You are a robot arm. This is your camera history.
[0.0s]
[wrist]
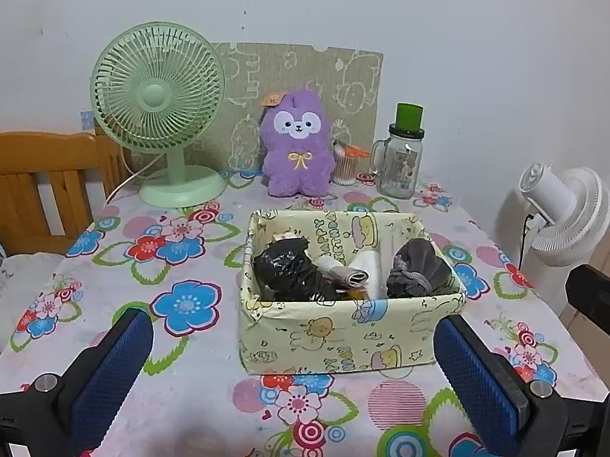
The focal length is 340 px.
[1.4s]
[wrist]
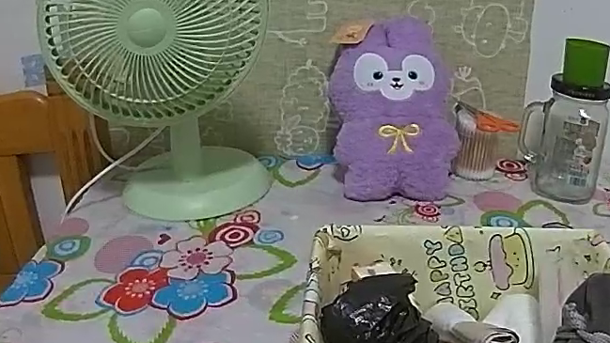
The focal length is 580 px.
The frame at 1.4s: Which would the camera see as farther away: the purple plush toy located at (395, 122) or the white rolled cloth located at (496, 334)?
The purple plush toy.
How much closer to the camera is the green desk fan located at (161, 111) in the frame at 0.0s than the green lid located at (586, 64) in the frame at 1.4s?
126 mm.
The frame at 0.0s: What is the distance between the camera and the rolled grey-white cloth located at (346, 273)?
312 mm.
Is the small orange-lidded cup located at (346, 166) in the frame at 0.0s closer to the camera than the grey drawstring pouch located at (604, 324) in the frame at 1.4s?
No.
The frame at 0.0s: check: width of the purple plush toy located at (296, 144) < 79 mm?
No.
